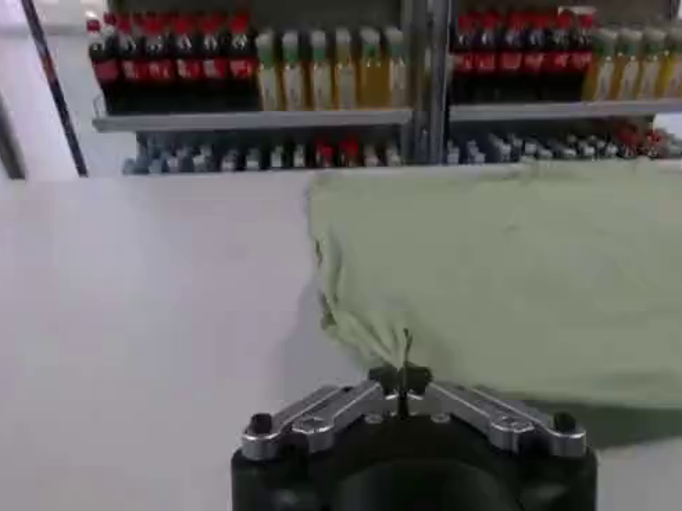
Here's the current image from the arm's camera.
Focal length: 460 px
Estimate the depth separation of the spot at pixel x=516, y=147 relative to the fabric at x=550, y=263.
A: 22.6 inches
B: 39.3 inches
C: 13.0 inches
B
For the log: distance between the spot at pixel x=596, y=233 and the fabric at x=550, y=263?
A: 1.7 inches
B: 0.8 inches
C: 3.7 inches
C
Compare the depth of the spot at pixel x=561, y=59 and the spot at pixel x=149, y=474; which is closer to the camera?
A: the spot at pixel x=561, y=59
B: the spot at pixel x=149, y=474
B
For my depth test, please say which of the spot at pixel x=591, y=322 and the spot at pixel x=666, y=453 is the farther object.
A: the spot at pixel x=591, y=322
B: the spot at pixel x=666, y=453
A
